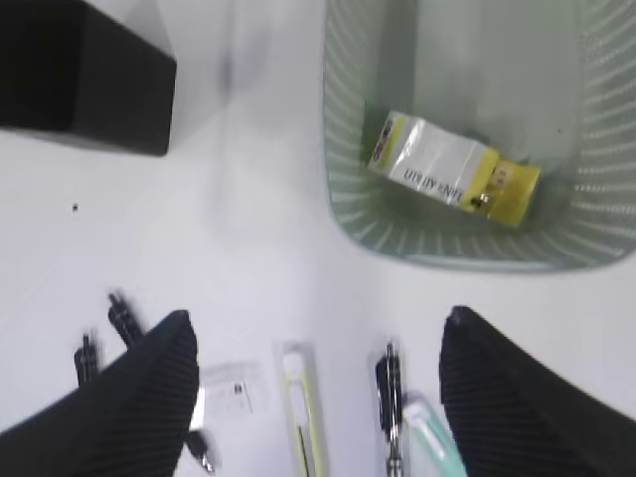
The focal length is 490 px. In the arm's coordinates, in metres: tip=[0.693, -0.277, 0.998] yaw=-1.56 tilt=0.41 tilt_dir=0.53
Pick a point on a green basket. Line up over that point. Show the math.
Green basket: pixel (531, 79)
Where the gripper would land: (361, 254)
Offset right in the picture: about 0.095 m
Offset up in the picture: about 0.098 m
Picture right, in the arm's axes = (cos(yaw), sin(yaw)) = (cos(-1.56), sin(-1.56)) = (0.011, -1.000)
Picture up, in the arm's axes = (-sin(yaw), cos(yaw)) = (1.000, 0.011)
Move = offset right * picture right + offset up * picture up = 0.095 * (0.011, -1.000) + 0.098 * (1.000, 0.011) = (0.099, -0.094) m
Goal = tip + move = (0.693, -0.277) + (0.099, -0.094) = (0.792, -0.371) m
Distance to move = sqrt(0.099^2 + (-0.094)^2) = 0.137 m
Lined up before the move (within 0.02 m)? 0.137 >= 0.02, so no
